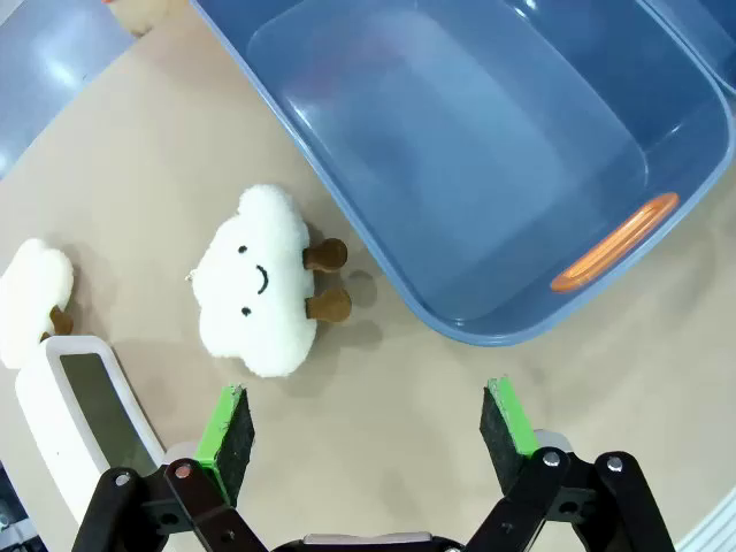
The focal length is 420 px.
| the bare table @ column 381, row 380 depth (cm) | 24 |
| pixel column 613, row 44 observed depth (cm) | 19 |
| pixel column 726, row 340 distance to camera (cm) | 21 |
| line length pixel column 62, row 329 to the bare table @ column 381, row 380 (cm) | 23 |
